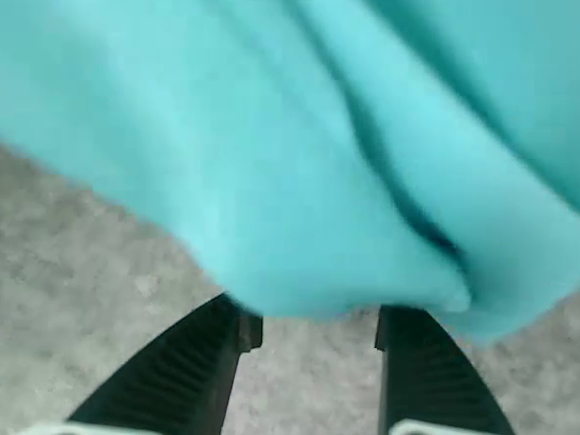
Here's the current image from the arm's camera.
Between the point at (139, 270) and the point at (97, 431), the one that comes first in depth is the point at (97, 431).
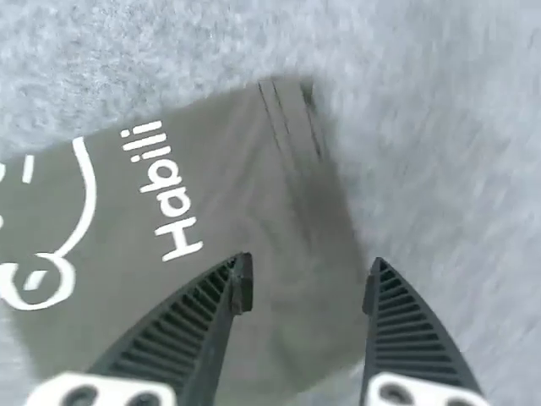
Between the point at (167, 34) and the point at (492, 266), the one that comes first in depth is the point at (167, 34).
